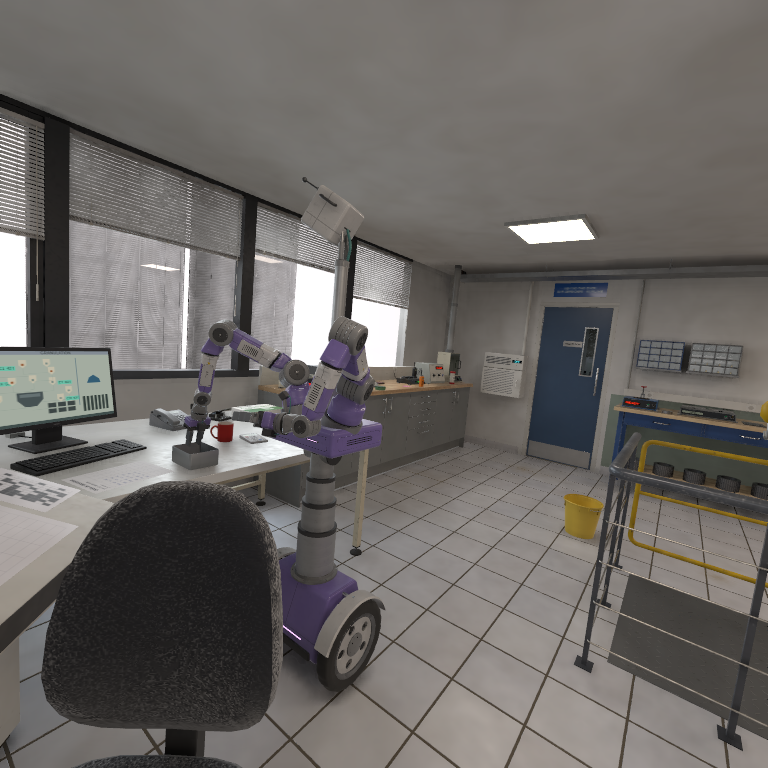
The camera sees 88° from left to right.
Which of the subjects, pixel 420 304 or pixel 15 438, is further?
pixel 420 304

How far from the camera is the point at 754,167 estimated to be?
207.1 centimetres

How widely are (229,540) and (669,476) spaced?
4.636 meters

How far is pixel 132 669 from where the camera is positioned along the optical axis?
2.287ft

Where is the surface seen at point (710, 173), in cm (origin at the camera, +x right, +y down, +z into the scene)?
(178.9, -115.4, 217.5)

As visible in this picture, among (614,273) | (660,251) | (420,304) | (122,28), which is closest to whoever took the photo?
(122,28)

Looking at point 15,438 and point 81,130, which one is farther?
point 81,130

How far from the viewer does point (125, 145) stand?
2451 millimetres

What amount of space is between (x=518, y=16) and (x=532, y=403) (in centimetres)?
454.5

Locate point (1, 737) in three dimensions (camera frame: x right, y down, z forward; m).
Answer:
(-1.158, 1.070, 1.201)

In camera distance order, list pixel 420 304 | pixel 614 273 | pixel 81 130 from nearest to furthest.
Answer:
pixel 81 130, pixel 614 273, pixel 420 304

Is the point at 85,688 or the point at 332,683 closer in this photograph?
the point at 85,688

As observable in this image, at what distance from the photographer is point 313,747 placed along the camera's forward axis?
4.341 feet

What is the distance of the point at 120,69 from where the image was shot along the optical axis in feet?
5.651

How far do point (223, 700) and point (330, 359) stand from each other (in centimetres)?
77.5

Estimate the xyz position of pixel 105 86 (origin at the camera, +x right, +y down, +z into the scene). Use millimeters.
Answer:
(-1305, -1394, 1859)

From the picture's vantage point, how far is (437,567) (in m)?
2.465

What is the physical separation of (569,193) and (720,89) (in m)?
1.095

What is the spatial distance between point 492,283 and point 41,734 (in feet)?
18.437

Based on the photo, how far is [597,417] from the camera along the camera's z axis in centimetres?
484.6

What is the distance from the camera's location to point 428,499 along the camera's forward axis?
3.539 m

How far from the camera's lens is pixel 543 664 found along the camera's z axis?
5.794 ft

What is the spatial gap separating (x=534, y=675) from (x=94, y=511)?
1.813 meters
